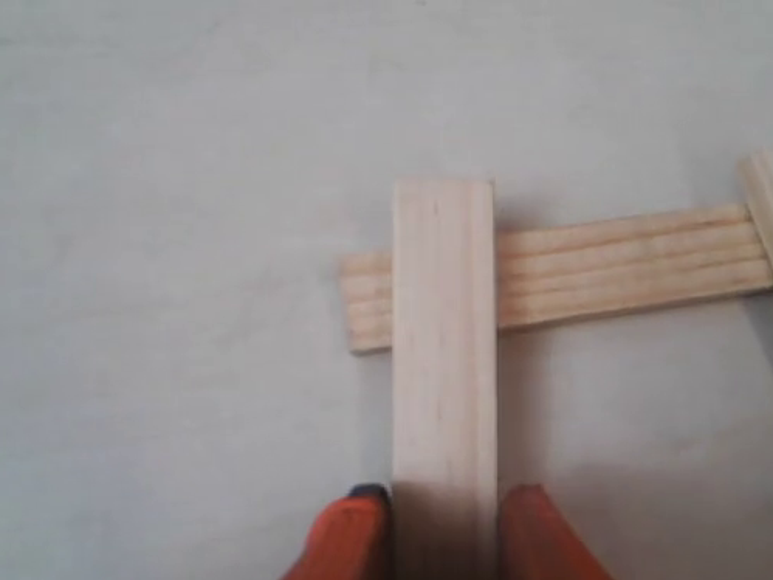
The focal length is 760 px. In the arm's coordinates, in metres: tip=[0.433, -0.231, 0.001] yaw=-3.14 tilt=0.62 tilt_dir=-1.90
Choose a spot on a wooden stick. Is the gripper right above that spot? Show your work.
Wooden stick: at (443, 357)
Where the gripper would land: (433, 537)
Gap right in the image ~ -0.002 m
Gap up in the image ~ 0.029 m
Image right, in the arm's axes = (cos(yaw), sin(yaw)) = (cos(-3.14), sin(-3.14)) = (-1.000, -0.002)
Image up, in the arm's axes = (-sin(yaw), cos(yaw)) = (0.002, -1.000)
Move = gap right * image right + gap up * image up = -0.002 * (-1.000, -0.002) + 0.029 * (0.002, -1.000) = (0.002, -0.029) m
Target = tip + move = (0.433, -0.231) + (0.002, -0.029) = (0.435, -0.260) m
Distance to move = sqrt(0.002**2 + (-0.029)**2) = 0.029 m
Lined up (within 0.02 m)? 0.029 >= 0.02, so no
